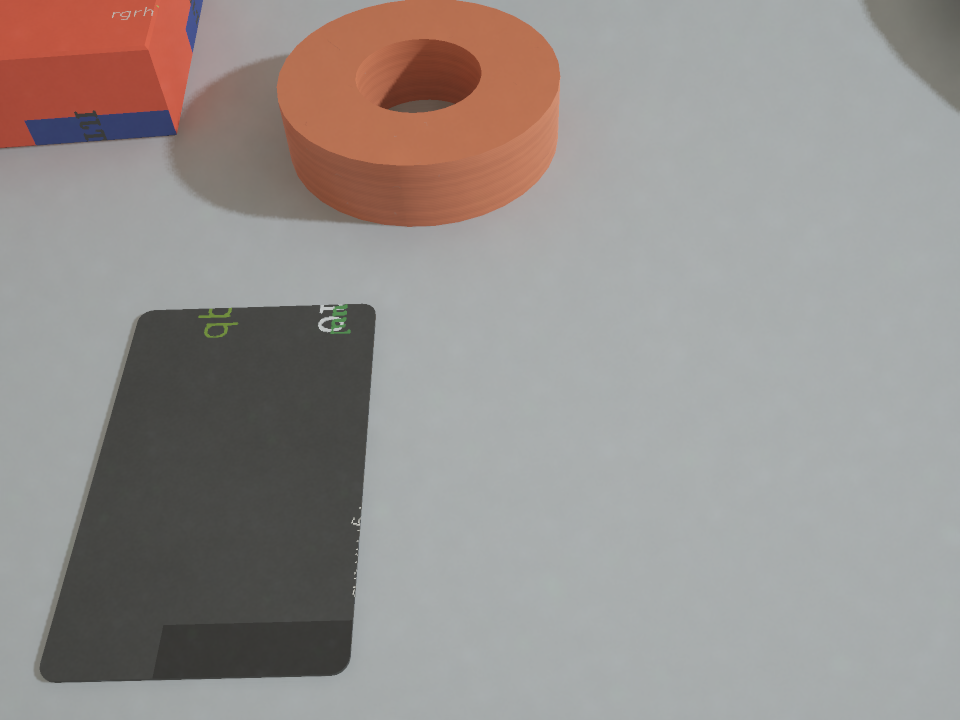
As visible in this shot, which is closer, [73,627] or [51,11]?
[73,627]

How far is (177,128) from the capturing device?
26.1cm

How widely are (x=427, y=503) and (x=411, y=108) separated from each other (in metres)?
0.127

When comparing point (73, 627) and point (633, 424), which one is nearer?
point (73, 627)

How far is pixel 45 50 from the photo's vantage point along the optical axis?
0.786 feet

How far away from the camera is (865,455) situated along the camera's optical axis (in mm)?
189

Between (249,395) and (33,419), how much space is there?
0.045 metres

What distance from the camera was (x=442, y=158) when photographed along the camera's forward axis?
22.2cm

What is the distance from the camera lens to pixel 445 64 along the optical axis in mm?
258

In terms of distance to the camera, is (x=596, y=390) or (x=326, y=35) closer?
(x=596, y=390)

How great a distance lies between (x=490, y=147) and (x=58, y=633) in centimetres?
13.6

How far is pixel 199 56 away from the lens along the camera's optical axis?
28.5 centimetres

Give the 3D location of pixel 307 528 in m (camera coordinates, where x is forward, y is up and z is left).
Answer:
(0.182, -0.032, 0.033)

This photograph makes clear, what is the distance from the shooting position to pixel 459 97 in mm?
264

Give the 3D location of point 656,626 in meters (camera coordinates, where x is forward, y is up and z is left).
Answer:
(0.168, -0.047, -0.031)

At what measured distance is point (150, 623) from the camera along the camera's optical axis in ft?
0.559

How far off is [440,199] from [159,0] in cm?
9.8
